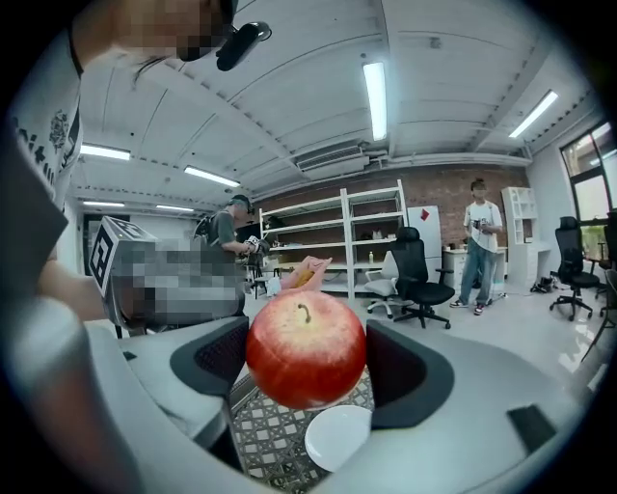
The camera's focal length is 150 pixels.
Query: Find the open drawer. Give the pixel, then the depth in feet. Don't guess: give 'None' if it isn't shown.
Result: None
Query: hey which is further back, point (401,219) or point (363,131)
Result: Looks like point (401,219).
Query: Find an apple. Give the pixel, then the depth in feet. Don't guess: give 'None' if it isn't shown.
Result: (307,349), 0.2 feet
